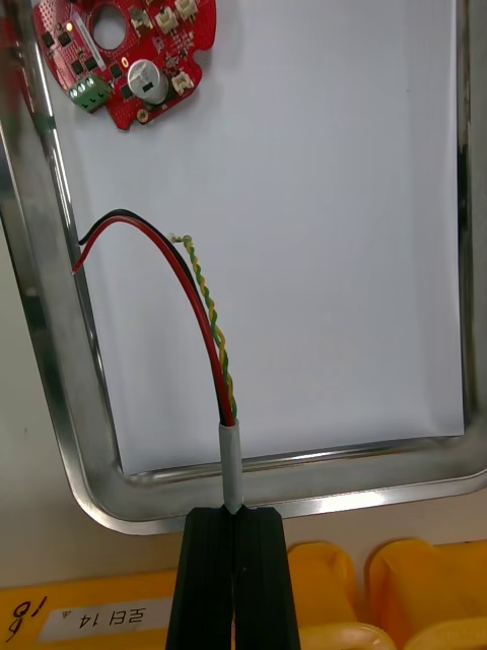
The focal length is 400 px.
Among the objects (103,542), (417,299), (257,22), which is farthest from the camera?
(103,542)

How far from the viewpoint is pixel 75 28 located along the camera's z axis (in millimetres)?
195

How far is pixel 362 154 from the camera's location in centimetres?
21.3

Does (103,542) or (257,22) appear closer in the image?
(257,22)

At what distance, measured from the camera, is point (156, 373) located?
23.8cm

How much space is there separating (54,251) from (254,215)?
10.7 centimetres

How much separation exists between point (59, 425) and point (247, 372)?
10.7cm

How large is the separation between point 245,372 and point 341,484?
0.086 metres

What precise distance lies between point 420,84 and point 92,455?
0.267 meters

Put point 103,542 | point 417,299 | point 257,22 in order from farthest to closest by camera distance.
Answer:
point 103,542 > point 417,299 > point 257,22

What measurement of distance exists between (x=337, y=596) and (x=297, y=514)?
0.172 feet

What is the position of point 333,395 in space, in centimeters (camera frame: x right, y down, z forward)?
(6.0, 4.3, 24.3)

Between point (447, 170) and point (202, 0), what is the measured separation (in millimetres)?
150

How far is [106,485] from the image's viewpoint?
232mm

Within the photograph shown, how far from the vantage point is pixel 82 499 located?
22.2cm

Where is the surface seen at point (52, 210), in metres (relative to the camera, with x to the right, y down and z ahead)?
(-0.096, -0.060, 0.208)

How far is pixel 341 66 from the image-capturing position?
20.4cm

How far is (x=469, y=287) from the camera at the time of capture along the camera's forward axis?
0.755 feet

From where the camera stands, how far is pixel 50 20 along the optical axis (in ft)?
0.641

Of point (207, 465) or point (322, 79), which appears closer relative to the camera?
point (322, 79)

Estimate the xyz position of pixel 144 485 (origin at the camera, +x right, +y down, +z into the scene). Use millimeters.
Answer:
(-55, 99, 245)

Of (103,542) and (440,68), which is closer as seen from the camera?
(440,68)

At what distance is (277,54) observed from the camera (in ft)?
0.662
